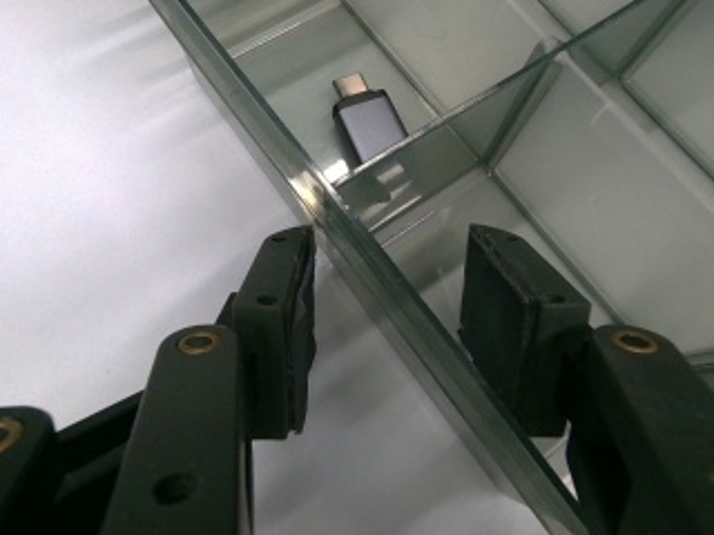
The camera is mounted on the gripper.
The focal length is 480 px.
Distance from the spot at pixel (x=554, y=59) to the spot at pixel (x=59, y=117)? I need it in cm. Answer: 11.5
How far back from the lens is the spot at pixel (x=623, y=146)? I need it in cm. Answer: 8.2
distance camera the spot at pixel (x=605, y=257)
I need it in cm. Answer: 10.3
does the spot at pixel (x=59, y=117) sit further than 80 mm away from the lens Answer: yes
